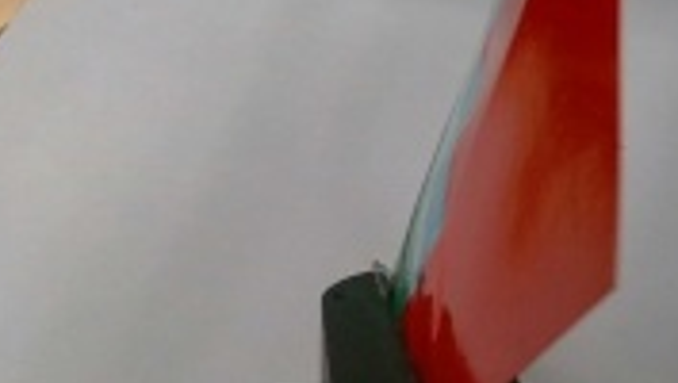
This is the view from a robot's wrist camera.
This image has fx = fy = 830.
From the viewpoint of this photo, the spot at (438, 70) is 39.2 centimeters away.
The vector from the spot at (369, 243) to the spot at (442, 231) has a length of 25.1 centimeters.
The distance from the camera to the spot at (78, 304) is 34.6 centimeters.
